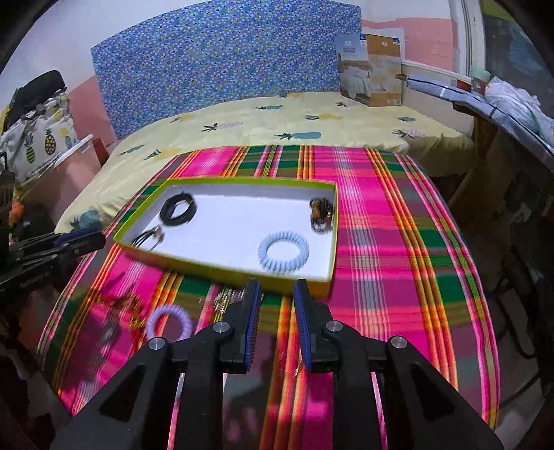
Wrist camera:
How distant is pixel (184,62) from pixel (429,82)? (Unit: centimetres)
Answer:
136.7
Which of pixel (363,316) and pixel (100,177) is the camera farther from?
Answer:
pixel (100,177)
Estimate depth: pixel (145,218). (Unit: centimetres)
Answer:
28.8
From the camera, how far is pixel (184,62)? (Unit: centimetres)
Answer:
95.4
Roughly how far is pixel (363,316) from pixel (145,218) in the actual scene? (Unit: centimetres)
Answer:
32.2
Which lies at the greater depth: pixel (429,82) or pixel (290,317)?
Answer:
pixel (429,82)
